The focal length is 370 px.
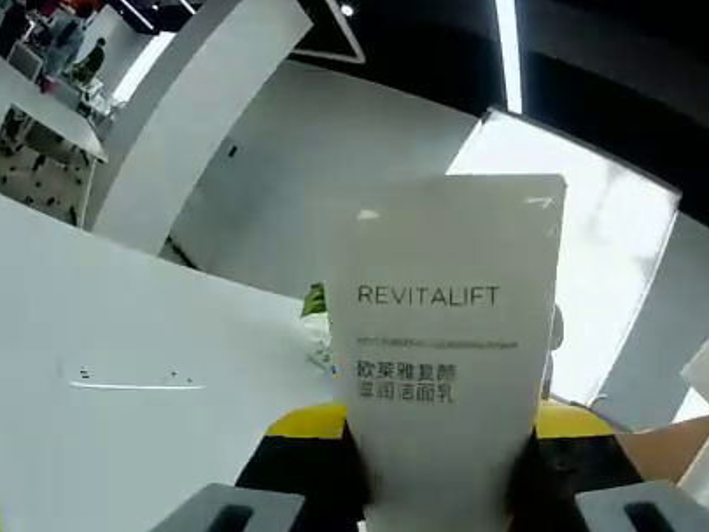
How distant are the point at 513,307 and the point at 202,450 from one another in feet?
1.818

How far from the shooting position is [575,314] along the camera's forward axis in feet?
6.968

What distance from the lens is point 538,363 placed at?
7.1 cm

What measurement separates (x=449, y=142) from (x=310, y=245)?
1.373 m

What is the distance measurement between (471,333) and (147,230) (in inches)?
120.97

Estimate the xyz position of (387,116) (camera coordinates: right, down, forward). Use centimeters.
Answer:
(25.3, -127.7, 299.0)

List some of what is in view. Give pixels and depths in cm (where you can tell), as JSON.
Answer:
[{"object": "white table", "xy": [49, 368]}, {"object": "white tube", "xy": [443, 368], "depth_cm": 7.5}]

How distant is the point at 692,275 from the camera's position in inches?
70.81

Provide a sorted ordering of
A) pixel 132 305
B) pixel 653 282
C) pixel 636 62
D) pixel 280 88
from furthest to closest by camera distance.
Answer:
pixel 280 88
pixel 653 282
pixel 636 62
pixel 132 305

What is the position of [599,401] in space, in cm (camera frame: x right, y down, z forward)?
(152.9, 93.8, 191.1)

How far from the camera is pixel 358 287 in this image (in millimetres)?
78

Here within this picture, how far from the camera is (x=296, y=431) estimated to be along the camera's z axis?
0.315ft

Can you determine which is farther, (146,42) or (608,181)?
(146,42)

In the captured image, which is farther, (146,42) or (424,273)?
(146,42)

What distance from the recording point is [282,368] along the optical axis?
0.947 meters

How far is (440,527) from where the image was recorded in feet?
0.293

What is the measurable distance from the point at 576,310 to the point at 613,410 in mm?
752

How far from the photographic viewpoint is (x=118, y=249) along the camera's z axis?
3.041 ft
